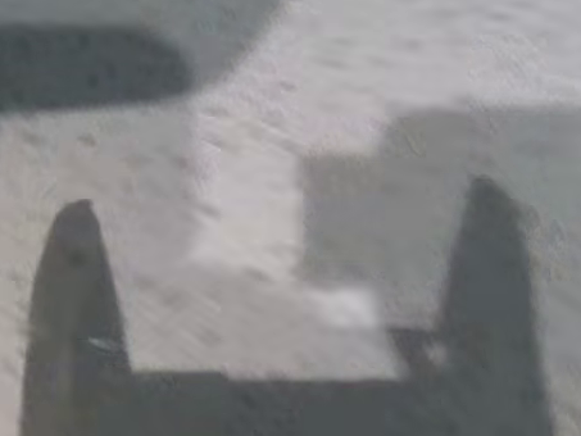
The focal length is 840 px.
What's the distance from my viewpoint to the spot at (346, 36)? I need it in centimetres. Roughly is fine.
19 cm
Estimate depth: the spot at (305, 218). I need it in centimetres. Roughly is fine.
18 cm
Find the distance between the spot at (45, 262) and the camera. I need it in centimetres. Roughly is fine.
17 cm
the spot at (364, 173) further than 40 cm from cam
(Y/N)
N
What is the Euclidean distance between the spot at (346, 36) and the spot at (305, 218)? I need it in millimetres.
44 mm
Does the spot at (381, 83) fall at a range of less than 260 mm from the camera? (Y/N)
Y
